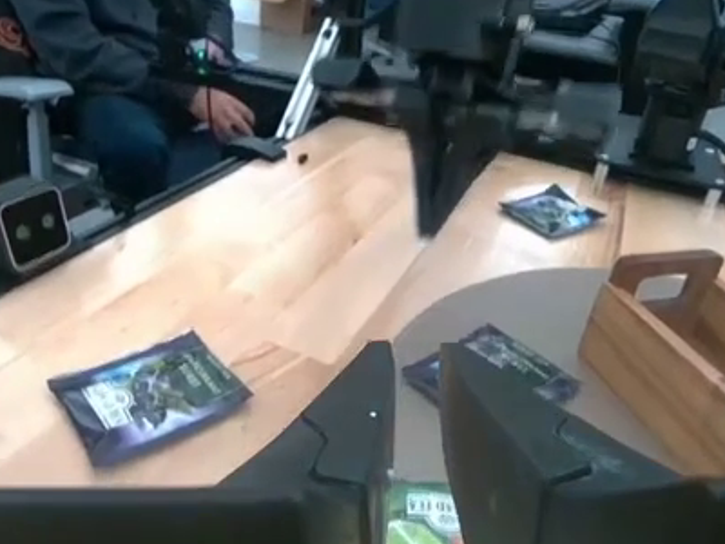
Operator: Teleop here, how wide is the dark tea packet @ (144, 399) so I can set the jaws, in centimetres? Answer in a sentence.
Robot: The dark tea packet @ (144, 399) is roughly 7.2 cm across.
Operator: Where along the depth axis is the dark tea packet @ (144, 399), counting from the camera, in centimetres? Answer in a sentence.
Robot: The dark tea packet @ (144, 399) has a depth from the camera of 27.5 cm.
